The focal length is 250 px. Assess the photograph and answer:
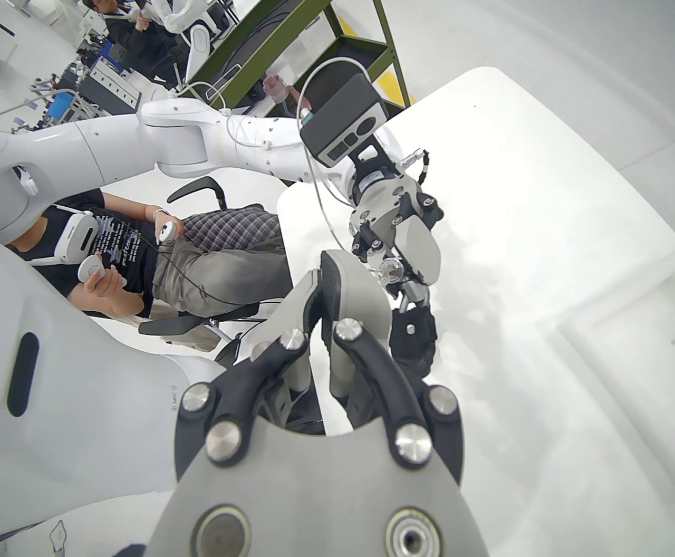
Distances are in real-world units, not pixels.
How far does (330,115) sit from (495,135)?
43.5 cm

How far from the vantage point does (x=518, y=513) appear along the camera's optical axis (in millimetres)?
287

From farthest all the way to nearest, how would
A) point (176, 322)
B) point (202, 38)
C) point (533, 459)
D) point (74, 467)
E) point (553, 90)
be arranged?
point (202, 38)
point (553, 90)
point (176, 322)
point (533, 459)
point (74, 467)

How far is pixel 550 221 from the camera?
14.89 inches

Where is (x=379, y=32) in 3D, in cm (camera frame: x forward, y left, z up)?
(162.7, -34.6, 159.5)

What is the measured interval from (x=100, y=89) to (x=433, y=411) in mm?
5223

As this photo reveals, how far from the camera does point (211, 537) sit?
1.75 inches

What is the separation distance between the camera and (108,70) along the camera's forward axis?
3.350 m

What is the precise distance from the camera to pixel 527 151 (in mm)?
426

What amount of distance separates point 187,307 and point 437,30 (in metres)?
1.995

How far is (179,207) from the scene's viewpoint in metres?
2.083

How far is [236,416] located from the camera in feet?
0.203

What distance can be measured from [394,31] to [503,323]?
6.682 feet

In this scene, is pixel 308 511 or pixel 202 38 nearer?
pixel 308 511

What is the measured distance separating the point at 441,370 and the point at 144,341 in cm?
198.5

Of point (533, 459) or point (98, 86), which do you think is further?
point (98, 86)

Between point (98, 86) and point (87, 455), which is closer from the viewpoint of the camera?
point (87, 455)

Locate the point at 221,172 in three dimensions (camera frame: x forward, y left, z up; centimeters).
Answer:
(202.9, 88.1, 76.1)

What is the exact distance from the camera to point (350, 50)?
3.379 feet

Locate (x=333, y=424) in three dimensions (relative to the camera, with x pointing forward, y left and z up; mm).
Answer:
(441, -7, -283)

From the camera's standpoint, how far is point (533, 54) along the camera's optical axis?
108.7 cm

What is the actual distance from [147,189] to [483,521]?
322.7 cm

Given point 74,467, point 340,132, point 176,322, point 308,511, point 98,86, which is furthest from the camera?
point 98,86
